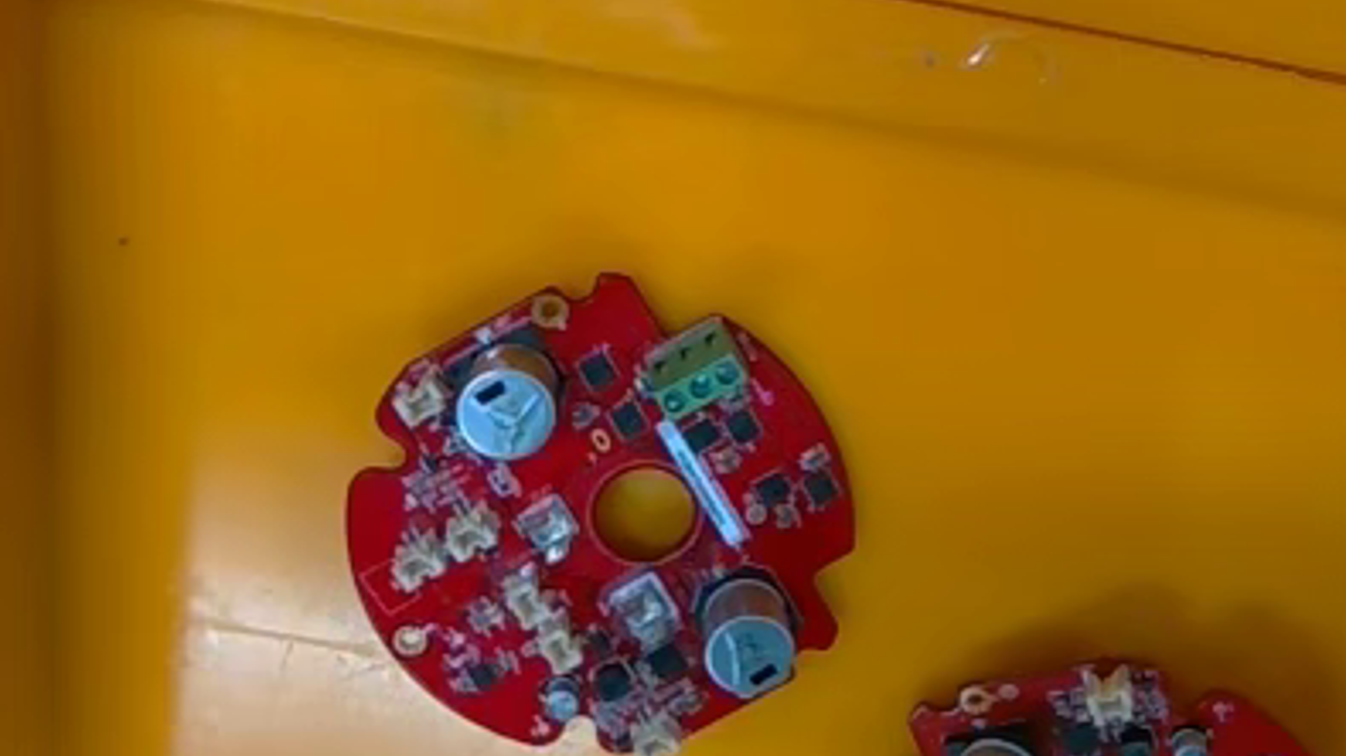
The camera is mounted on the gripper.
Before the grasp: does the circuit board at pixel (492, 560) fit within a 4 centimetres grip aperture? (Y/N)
N
